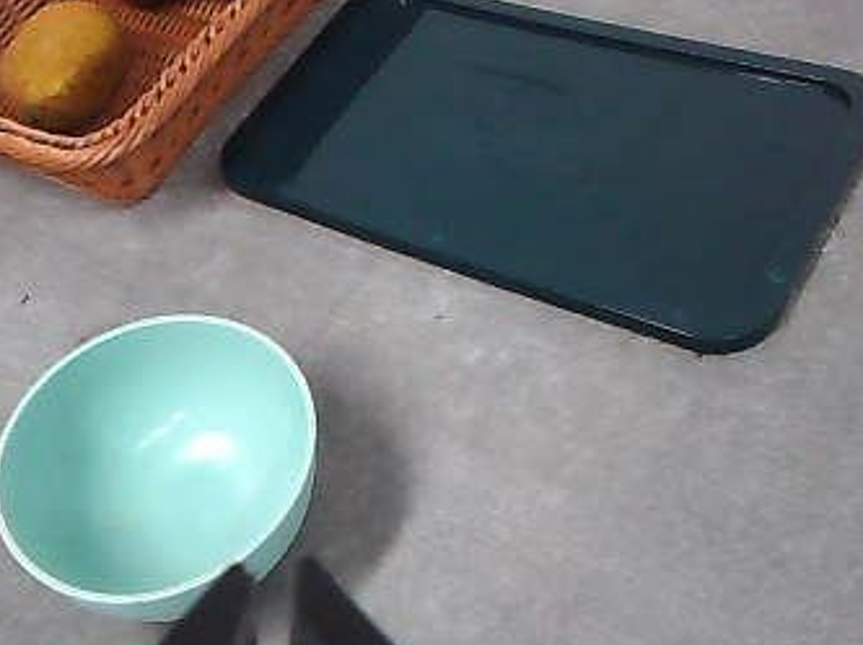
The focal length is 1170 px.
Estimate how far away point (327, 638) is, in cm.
10.2
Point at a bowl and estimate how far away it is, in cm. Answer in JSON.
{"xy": [156, 459], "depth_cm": 45.4}
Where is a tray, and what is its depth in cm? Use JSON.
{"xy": [561, 156], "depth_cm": 52.7}
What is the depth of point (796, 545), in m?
0.396
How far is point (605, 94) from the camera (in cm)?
54.5
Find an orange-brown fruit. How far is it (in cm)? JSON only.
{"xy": [63, 63], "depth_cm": 56.7}
